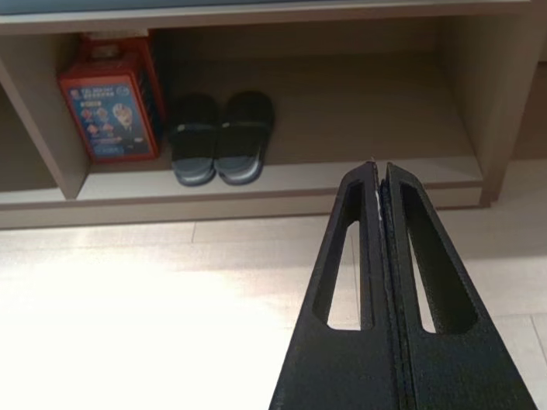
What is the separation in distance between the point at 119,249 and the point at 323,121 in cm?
49.2

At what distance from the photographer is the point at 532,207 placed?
3.142 feet

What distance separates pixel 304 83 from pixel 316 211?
14.61 inches

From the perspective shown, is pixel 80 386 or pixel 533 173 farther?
pixel 533 173

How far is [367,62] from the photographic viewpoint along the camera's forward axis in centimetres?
124.4

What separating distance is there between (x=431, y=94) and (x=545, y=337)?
599mm

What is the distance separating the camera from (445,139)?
40.00 inches

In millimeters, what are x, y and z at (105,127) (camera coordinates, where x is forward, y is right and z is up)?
(1004, -314, 149)

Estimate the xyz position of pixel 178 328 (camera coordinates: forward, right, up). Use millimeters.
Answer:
(868, -156, -205)

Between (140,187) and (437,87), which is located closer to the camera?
(140,187)

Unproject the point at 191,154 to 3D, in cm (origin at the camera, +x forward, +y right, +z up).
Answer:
(101.2, -15.6, 10.0)

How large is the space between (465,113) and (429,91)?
14.7 cm

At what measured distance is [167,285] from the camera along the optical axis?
3.058 ft

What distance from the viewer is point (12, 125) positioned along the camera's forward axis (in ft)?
3.892

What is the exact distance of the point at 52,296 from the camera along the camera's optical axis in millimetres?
945

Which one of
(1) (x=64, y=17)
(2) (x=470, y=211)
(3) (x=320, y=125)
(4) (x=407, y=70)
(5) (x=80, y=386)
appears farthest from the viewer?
(4) (x=407, y=70)

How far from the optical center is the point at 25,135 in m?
1.152

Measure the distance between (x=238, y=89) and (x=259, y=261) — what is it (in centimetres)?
46.7

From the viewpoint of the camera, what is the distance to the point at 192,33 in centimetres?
127.2

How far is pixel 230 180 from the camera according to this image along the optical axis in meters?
0.975

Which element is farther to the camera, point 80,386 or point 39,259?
point 39,259

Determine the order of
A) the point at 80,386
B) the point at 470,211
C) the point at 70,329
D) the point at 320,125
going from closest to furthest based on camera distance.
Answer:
1. the point at 80,386
2. the point at 70,329
3. the point at 470,211
4. the point at 320,125

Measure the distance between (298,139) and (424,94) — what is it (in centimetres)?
32.5
